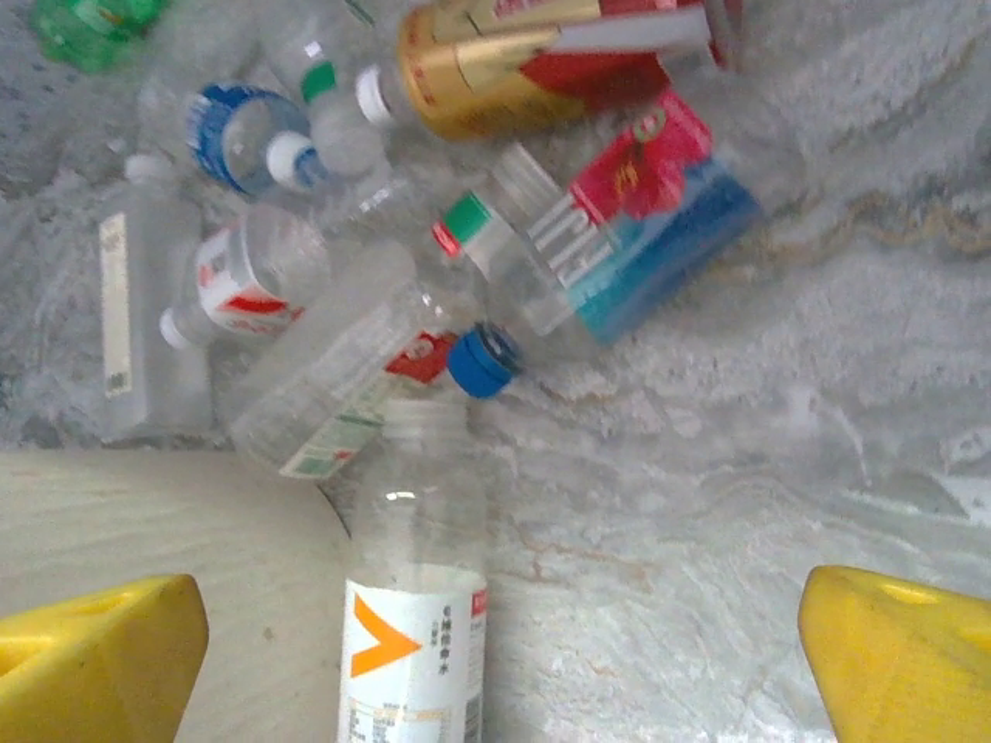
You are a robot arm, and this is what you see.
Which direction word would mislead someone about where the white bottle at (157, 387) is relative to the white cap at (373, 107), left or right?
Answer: right
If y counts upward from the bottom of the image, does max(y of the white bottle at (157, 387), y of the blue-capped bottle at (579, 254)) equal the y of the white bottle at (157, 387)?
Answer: no
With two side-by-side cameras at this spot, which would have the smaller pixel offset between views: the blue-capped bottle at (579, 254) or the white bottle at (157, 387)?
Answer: the white bottle
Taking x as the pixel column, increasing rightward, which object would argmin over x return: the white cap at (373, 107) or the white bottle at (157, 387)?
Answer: the white bottle
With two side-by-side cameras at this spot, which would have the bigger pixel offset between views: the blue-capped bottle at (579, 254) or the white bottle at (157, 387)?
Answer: the blue-capped bottle
